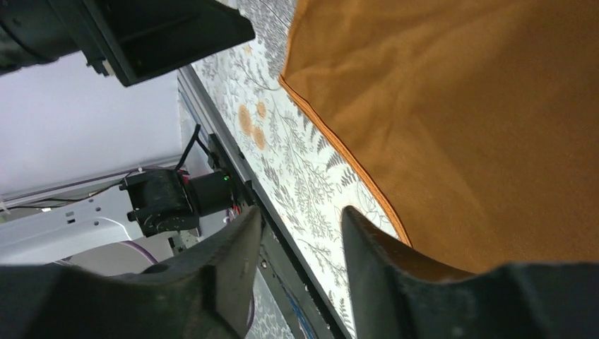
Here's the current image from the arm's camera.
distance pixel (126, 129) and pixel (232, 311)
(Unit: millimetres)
~700 mm.
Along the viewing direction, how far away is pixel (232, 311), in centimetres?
~9.1 cm.
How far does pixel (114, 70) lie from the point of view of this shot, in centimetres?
~17.6 cm.
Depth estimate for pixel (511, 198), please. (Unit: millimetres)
~142 mm.
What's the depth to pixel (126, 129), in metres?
~0.670 m.
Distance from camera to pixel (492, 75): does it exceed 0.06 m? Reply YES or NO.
YES.
